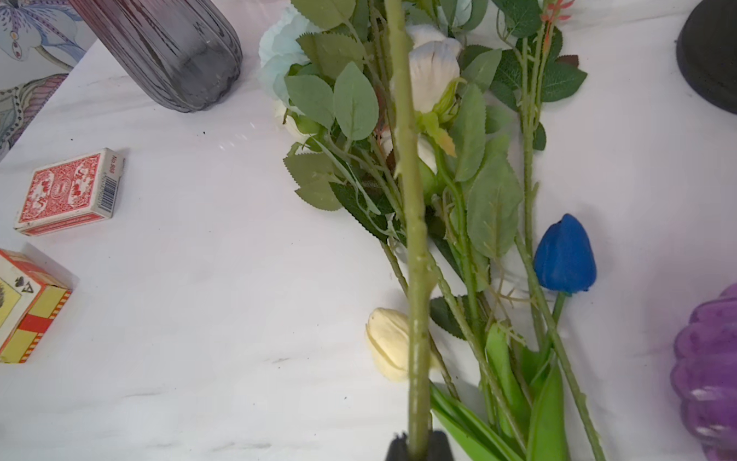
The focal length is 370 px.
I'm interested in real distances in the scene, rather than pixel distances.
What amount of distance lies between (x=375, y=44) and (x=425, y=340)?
0.677 feet

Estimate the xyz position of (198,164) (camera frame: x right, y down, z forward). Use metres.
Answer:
(-0.158, -0.057, 0.377)

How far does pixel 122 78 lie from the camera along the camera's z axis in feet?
1.546

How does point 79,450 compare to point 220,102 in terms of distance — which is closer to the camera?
point 79,450

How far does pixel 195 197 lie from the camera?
1.187ft

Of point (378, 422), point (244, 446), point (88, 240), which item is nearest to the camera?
point (378, 422)

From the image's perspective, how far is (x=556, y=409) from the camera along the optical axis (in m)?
0.175

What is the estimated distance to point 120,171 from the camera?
407 mm

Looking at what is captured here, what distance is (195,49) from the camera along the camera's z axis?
1.201ft

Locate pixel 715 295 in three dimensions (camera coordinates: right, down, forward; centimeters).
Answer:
(20.6, 3.6, 19.2)

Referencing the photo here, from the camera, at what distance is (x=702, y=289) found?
0.195 metres

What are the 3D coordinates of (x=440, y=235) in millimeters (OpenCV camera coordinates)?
(50, 4, 244)

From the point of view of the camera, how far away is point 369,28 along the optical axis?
256mm

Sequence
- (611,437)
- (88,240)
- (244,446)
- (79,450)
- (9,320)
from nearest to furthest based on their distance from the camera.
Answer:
(611,437), (244,446), (79,450), (9,320), (88,240)

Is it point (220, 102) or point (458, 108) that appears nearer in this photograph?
point (458, 108)

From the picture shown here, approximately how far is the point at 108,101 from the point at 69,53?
176 mm

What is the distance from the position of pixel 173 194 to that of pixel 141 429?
19.0cm

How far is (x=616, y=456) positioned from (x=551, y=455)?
0.165ft

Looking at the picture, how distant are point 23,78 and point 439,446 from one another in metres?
0.680

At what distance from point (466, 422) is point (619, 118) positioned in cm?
22.6

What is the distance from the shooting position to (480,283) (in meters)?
0.215

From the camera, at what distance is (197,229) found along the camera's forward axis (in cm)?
34.6
